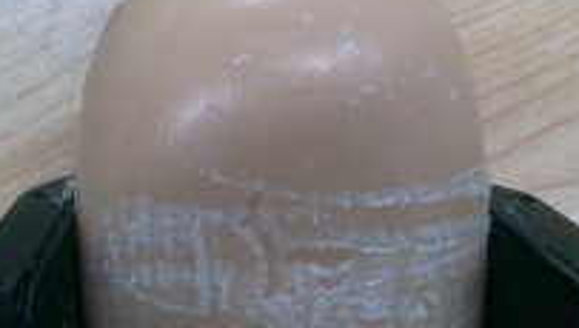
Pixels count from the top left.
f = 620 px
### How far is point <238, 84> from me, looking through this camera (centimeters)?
7.1 cm

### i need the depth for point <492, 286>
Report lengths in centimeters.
8.9 cm

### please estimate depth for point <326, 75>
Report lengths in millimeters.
72 mm

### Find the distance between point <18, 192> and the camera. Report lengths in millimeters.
127 mm

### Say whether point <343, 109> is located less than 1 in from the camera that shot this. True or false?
false

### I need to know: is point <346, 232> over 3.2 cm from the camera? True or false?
true

